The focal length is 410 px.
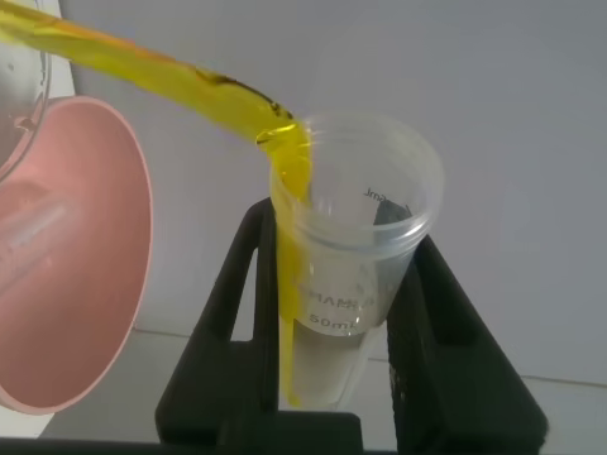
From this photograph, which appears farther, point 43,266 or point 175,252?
point 175,252

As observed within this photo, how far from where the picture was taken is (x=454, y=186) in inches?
12.39

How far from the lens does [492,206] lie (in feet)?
1.05

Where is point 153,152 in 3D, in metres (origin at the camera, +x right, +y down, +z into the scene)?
(-0.115, -0.058, 0.312)

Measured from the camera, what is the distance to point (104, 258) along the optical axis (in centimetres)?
26.0

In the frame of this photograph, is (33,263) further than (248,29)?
No

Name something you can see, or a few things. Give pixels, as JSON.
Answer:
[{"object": "tube", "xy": [361, 164]}]

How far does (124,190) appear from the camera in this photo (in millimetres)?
257

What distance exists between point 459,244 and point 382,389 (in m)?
0.18

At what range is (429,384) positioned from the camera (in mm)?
72

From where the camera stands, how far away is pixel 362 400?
437mm

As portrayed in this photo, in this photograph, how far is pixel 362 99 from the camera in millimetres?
286

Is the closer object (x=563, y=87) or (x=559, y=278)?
(x=563, y=87)

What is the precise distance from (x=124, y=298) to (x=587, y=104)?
33.3 cm

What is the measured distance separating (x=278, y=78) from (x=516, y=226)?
0.22 metres

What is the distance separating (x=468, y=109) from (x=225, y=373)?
272mm

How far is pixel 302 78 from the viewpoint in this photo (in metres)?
0.28

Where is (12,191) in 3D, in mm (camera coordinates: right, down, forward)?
(-155, -19, 213)
